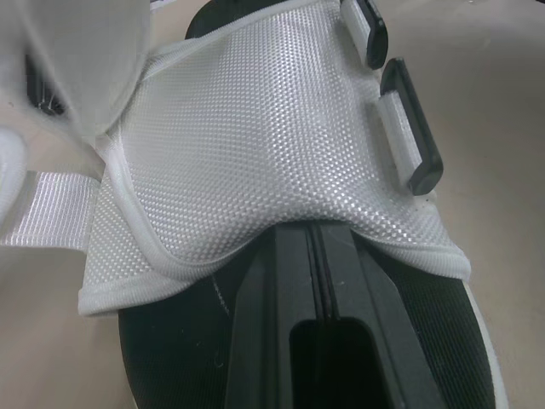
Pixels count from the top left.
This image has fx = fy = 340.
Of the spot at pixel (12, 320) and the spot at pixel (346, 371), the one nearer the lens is the spot at pixel (346, 371).
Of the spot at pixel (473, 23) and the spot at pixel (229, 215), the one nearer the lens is the spot at pixel (229, 215).
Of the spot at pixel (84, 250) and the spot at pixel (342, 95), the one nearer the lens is the spot at pixel (342, 95).
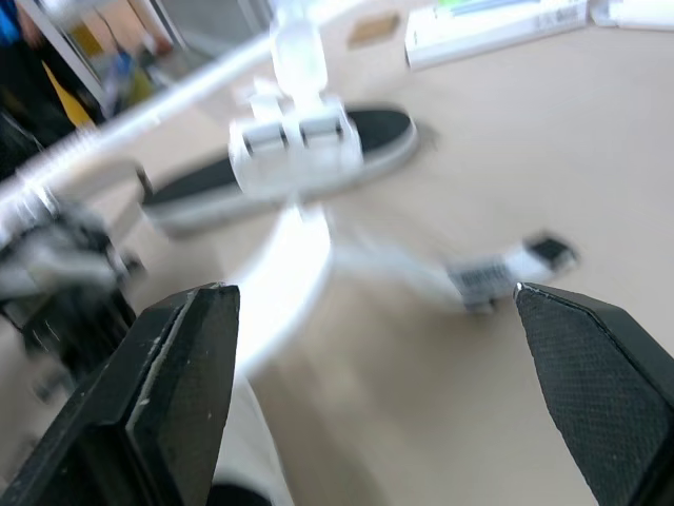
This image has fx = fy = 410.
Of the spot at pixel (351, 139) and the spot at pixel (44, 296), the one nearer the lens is the spot at pixel (44, 296).
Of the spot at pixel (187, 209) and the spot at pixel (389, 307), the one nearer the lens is the spot at pixel (389, 307).
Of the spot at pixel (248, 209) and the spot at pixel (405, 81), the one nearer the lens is the spot at pixel (248, 209).
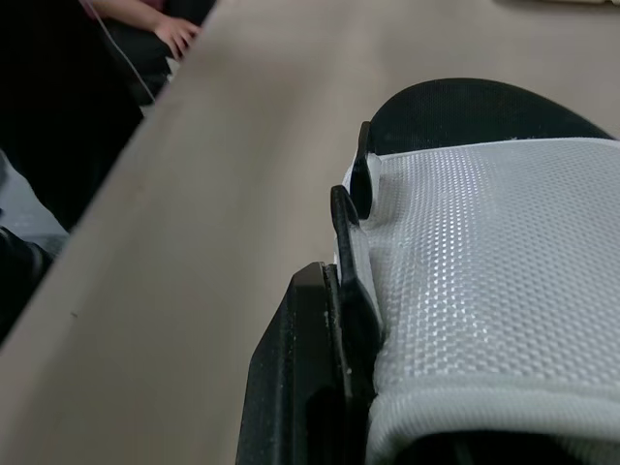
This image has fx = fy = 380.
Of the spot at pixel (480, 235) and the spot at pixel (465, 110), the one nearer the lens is the spot at pixel (480, 235).
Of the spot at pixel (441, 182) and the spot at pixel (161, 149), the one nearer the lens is the spot at pixel (441, 182).
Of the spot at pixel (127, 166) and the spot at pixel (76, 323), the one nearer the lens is the spot at pixel (76, 323).
